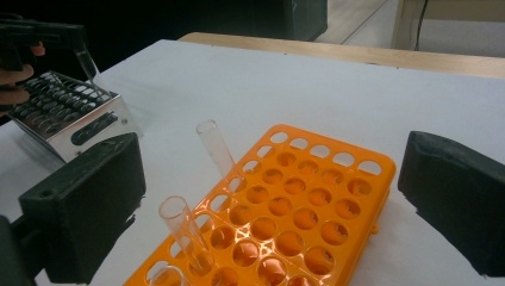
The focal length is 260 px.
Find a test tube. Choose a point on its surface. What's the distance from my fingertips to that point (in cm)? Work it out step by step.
Where the fingertips would meet: pixel (272, 157), depth ≈ 11.2 cm
Test tube: pixel (174, 211), depth ≈ 14.0 cm
Ahead = object depth - fingertip depth = 14.0 - 11.2 = 2.8 cm
Right of the fingertips ≈ -5.1 cm
Down from the fingertips ≈ 3.1 cm
Straight-line distance = √(ahead² + right² + down²) = √(2.8² + (-5.1)² + 3.1²) = 6.6 cm
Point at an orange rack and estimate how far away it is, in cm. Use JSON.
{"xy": [288, 227], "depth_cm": 18.8}
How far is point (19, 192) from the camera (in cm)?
35.0
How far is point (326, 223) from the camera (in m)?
0.186
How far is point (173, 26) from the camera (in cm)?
112.8
